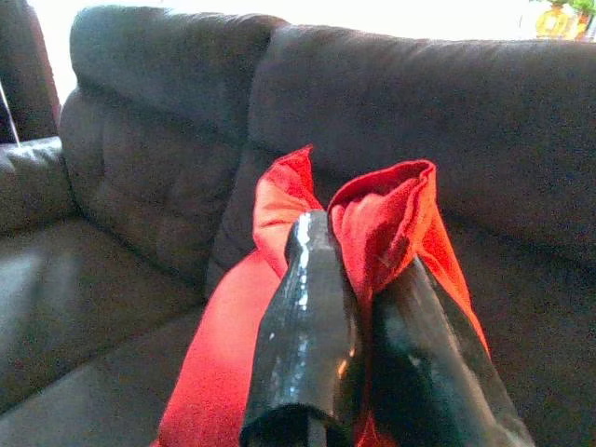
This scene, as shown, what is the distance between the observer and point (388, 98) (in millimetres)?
455

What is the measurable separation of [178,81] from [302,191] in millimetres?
633

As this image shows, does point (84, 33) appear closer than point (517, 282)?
No

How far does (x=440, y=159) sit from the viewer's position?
0.422m

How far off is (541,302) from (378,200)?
16.15 inches

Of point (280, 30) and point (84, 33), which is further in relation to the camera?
point (84, 33)

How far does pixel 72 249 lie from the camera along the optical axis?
0.842m

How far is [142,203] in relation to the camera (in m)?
0.809

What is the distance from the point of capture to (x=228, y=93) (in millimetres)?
624

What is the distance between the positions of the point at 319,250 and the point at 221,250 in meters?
0.639

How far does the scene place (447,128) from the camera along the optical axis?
1.363 feet

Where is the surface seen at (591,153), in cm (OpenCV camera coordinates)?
(27.3, -6.1, 34.8)

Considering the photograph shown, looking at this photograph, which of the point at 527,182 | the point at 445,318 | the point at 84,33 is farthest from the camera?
the point at 84,33

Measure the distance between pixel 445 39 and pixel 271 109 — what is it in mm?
254

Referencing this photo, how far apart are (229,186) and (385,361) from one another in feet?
2.051

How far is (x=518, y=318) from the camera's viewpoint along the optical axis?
395 mm

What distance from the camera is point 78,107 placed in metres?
0.929

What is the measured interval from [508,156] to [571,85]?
8.3 centimetres

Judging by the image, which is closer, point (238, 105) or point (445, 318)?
point (445, 318)

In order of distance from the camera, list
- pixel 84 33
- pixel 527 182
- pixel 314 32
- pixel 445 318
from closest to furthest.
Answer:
1. pixel 445 318
2. pixel 527 182
3. pixel 314 32
4. pixel 84 33

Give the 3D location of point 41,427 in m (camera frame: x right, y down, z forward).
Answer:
(-0.334, 0.273, 0.490)

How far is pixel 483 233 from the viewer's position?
41.4 cm

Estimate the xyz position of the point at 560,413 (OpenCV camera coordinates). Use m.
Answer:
(0.258, 0.191, 0.368)
